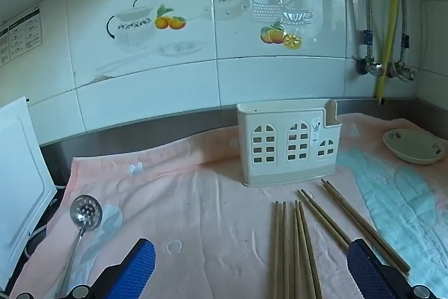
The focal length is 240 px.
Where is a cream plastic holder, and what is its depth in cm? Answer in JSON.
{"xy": [288, 139], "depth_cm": 40.8}
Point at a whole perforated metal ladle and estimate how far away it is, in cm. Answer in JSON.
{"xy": [86, 211], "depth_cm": 34.0}
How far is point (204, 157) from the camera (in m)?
0.51
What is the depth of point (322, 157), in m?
0.44
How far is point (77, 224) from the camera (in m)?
0.33
